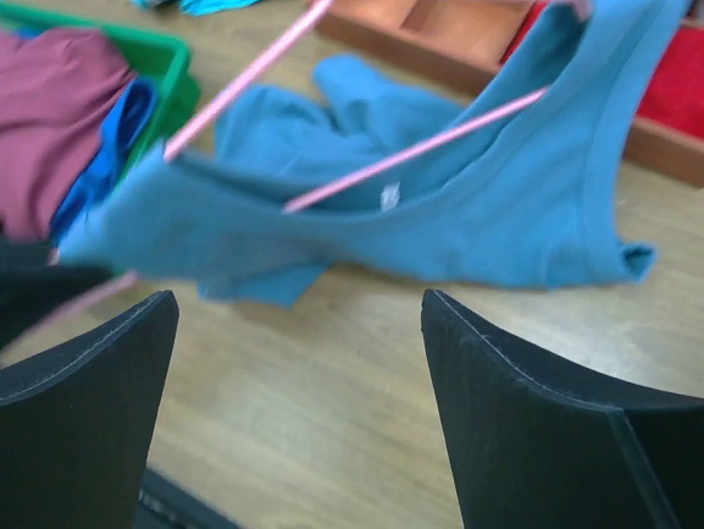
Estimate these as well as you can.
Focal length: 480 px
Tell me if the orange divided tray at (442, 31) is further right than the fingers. Yep.
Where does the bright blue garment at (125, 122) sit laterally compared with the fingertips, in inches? Left 5.8 inches.
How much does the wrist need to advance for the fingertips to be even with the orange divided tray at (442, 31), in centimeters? 33.6 centimeters.
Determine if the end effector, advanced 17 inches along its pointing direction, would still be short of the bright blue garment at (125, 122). Nope.
